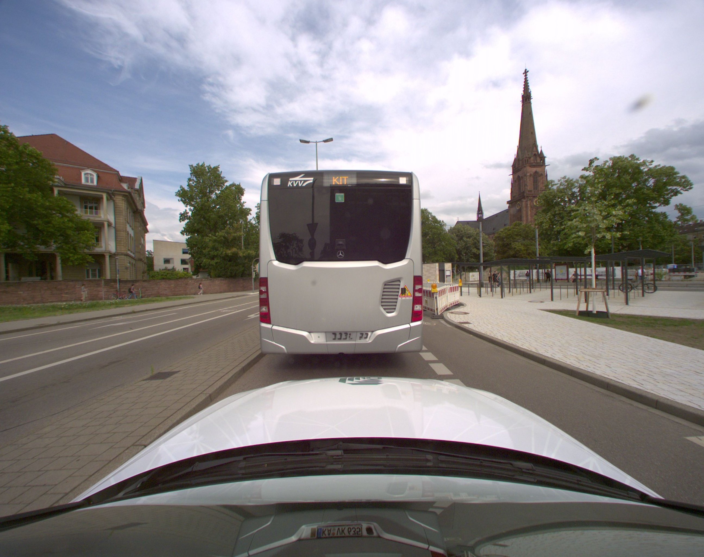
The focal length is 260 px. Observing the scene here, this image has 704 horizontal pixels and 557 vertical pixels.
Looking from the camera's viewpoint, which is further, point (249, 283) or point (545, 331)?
point (249, 283)

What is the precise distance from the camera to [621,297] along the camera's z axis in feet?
49.3

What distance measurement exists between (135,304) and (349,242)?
26.2 meters

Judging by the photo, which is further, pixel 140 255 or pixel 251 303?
pixel 140 255

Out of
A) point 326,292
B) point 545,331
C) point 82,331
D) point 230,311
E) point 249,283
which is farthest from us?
point 249,283

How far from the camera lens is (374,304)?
3921 millimetres

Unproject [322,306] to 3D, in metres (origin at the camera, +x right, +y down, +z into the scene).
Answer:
(-0.51, 0.43, 3.91)

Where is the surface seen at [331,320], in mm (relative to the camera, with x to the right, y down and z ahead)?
(-387, 642, 3968)

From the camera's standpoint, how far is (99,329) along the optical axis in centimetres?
1061

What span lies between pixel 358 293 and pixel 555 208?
64296mm

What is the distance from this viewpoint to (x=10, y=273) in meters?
31.5

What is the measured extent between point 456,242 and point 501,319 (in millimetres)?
68930

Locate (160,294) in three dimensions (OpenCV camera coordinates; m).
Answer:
(-24.35, 2.12, 32.62)

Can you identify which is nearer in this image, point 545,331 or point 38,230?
point 545,331

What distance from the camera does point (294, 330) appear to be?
3923 millimetres

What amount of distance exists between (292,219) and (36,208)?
35.9 metres

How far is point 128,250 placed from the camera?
4178 centimetres

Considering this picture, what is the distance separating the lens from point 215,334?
7.95 metres

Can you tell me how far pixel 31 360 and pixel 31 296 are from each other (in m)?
31.0

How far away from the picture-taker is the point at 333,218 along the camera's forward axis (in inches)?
156

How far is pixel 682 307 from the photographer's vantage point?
36.6 feet

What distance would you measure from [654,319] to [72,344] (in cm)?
1912

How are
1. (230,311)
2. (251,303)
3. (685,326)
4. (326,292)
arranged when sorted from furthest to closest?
(251,303)
(230,311)
(685,326)
(326,292)
